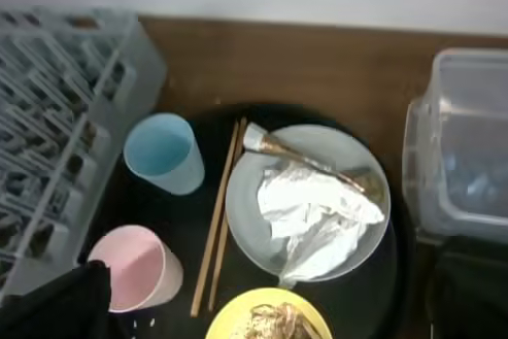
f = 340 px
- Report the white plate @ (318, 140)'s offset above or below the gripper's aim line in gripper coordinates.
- Down by 3.4 in.
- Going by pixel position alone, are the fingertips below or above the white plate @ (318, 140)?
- Below.
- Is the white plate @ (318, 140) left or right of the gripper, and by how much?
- Right by 2.5 in.
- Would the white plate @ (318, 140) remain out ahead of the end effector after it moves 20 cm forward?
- Yes.
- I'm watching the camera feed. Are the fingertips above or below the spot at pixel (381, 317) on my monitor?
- Above.
